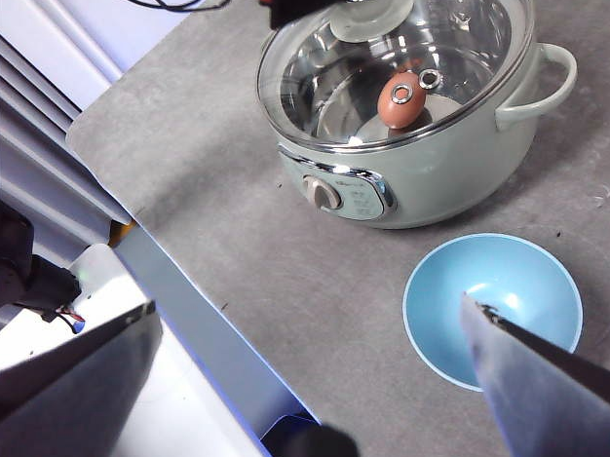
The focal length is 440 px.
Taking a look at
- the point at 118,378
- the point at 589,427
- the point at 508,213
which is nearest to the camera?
the point at 589,427

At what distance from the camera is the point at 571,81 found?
0.306 meters

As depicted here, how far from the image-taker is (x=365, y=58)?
471 millimetres

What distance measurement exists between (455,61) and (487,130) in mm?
151

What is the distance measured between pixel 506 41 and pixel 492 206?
145 mm

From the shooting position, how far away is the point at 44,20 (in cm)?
116.2

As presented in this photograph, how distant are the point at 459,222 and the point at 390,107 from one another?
128 mm

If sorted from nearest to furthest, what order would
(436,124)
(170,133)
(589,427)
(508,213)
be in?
(589,427), (436,124), (508,213), (170,133)

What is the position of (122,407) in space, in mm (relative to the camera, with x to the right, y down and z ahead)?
(-44, 44, 109)

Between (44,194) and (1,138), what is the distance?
20.8cm

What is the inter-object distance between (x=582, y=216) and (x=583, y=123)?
10.6cm

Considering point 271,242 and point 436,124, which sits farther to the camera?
point 271,242

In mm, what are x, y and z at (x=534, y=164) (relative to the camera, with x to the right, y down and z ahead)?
(220, -62, 418)

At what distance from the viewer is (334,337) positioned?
0.407 meters

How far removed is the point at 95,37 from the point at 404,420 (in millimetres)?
1306

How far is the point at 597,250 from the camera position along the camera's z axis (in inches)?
14.10

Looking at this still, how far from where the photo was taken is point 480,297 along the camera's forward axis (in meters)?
0.364

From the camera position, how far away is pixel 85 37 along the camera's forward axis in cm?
123.1

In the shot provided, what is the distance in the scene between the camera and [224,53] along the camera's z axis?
0.732 metres

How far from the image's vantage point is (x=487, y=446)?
0.319m

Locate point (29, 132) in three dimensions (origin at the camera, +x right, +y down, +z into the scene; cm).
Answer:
(-85.7, -30.1, 139.3)
